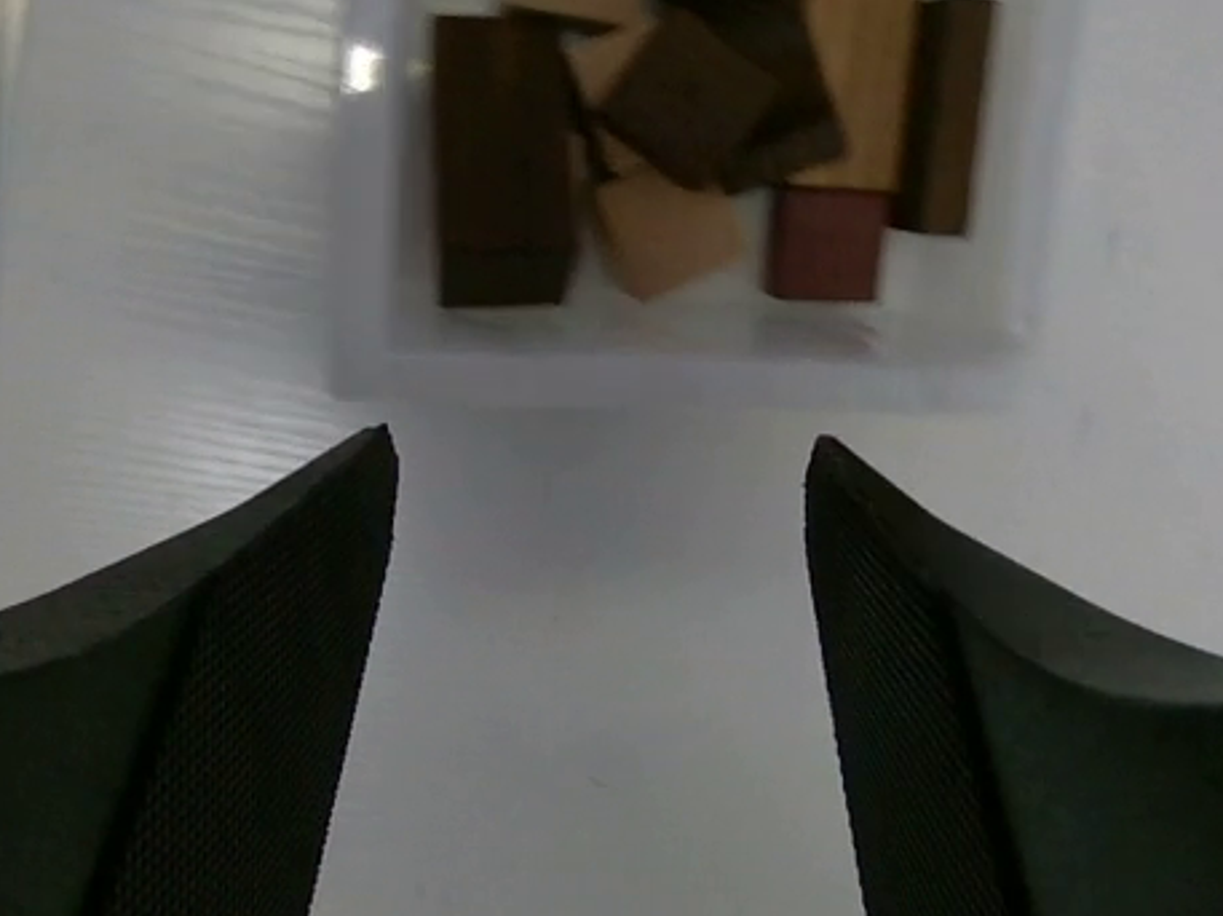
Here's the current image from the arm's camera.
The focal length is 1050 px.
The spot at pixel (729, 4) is 30 mm above the table.
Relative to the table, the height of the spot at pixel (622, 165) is 20 mm.
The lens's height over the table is 272 mm.
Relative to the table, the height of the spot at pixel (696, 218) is 18 mm.
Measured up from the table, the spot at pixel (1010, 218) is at 0 mm.
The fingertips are 131 mm off the table.
